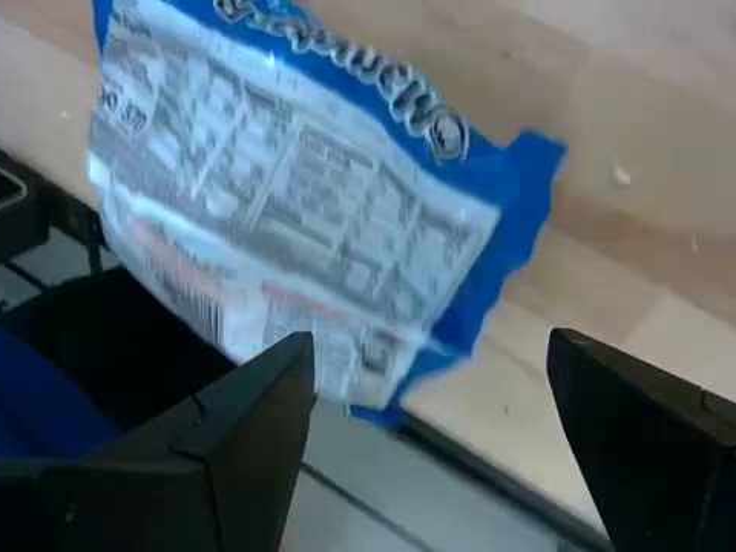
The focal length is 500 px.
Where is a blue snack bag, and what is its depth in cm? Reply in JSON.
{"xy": [321, 212], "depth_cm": 11.8}
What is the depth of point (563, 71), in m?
0.113
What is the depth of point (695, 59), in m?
0.101
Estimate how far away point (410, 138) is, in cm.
10.9
